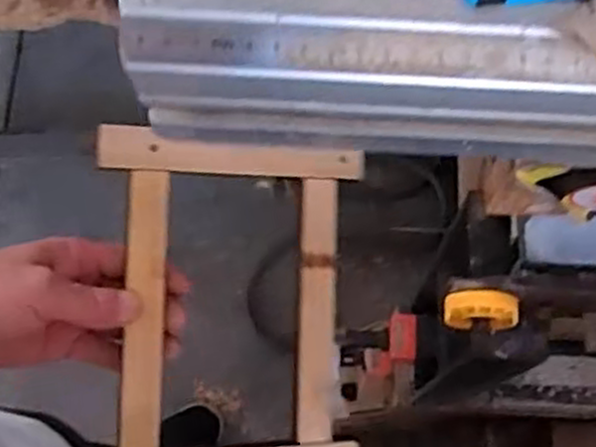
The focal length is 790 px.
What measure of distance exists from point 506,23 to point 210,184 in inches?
54.63

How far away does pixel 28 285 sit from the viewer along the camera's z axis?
48.5cm

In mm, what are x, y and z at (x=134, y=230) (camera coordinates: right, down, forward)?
(-104, 4, 520)

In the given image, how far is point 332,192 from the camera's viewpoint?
56.2 centimetres

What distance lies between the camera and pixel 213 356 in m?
1.598

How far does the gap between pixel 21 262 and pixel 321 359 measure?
0.209 meters

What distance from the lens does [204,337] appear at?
1614mm

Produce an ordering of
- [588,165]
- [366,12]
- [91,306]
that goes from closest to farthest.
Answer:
[366,12] < [588,165] < [91,306]

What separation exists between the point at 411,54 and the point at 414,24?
0.011m

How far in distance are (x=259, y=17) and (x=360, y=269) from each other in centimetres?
127.1

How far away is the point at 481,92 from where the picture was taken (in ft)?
0.962

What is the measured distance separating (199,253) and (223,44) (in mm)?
1375

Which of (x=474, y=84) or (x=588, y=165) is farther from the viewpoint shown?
(x=588, y=165)

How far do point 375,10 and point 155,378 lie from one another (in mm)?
326

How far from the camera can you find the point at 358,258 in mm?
1554

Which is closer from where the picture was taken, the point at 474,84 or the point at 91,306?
the point at 474,84

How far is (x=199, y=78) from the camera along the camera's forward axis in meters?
0.299

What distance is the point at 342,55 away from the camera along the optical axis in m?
0.289

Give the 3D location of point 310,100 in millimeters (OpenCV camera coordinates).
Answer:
(6, -49, 313)

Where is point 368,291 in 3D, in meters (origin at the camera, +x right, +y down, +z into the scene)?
(0.137, 0.128, 1.510)

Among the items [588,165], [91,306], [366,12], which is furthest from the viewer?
[91,306]

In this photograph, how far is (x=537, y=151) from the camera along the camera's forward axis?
0.346 m
